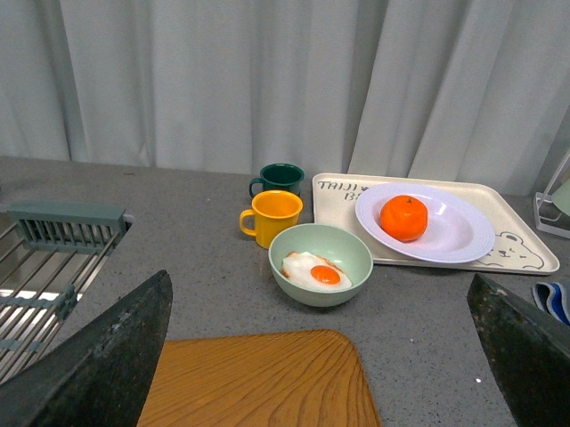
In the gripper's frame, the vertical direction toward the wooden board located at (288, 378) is down.
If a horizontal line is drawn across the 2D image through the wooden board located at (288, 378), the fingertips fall above it.
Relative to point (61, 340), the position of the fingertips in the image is higher.
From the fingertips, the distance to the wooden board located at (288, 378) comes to 295 mm.
